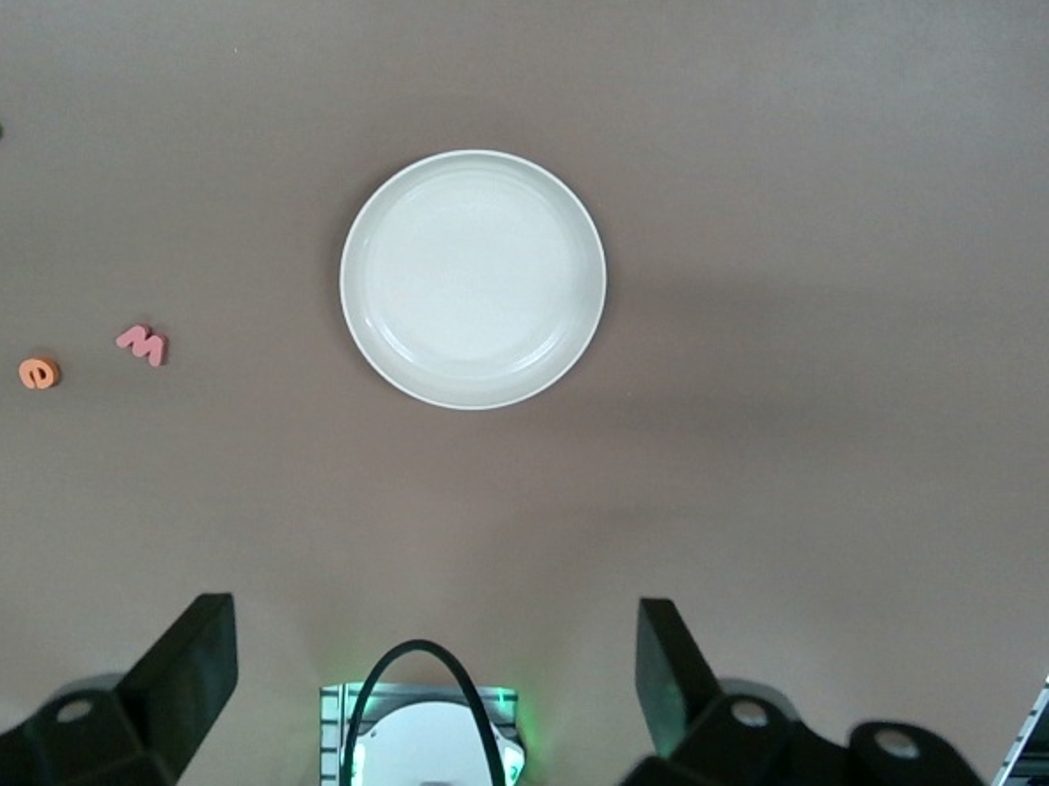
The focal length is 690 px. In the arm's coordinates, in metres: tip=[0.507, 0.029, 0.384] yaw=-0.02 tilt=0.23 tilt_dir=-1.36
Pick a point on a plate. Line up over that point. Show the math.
Plate: at (474, 260)
Going straight down, the gripper lands at: (442, 276)
Offset right in the picture ≈ 0.025 m
Offset up in the picture ≈ 0.011 m
Picture right, in the arm's axes = (cos(yaw), sin(yaw)) = (cos(-0.02), sin(-0.02)) = (1.000, -0.020)
Picture up, in the arm's axes = (-sin(yaw), cos(yaw)) = (0.020, 1.000)
Move = offset right × picture right + offset up × picture up = 0.025 × (1.000, -0.020) + 0.011 × (0.020, 1.000) = (0.025, 0.010) m
Target = tip + move = (0.507, 0.029) + (0.025, 0.010) = (0.532, 0.039) m
Length of the move = √(0.025² + 0.010²) = 0.027 m
Lined up already (within 0.02 m)? 0.027 ≥ 0.02, so no
